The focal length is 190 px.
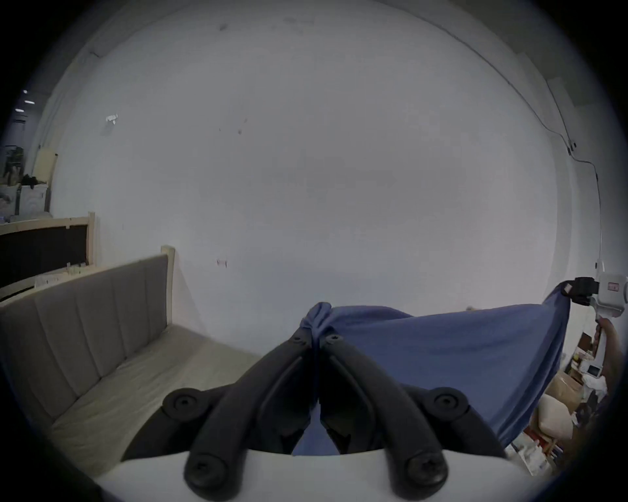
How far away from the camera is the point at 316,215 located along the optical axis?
702 millimetres

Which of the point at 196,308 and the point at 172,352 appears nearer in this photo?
the point at 172,352

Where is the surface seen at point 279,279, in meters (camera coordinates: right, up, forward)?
(-0.140, -0.110, 0.733)

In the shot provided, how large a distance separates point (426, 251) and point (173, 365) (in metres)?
1.158

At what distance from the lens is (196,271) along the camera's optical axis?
722mm

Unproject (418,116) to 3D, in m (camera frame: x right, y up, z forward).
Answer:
(0.488, 0.638, 0.628)

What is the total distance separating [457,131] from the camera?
630mm

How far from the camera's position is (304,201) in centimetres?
69.4

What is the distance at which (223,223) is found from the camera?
69.9 centimetres

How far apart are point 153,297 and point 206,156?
2.158ft

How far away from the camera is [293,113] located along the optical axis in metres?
0.636

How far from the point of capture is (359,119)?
0.640 m

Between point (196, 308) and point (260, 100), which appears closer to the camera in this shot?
point (260, 100)

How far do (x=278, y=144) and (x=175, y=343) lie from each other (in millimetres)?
969

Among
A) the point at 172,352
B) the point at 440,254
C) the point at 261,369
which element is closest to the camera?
the point at 261,369

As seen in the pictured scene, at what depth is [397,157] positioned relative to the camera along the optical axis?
26.21 inches

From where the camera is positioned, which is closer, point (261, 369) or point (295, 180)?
point (261, 369)

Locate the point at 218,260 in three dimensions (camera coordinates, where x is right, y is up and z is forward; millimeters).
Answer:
(-407, -37, 718)

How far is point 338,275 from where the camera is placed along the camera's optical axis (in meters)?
0.734

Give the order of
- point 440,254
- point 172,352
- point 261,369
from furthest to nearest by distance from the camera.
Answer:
1. point 440,254
2. point 172,352
3. point 261,369

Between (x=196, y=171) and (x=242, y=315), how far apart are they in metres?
0.673

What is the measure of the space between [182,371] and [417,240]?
3.605ft

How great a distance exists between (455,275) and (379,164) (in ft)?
2.108
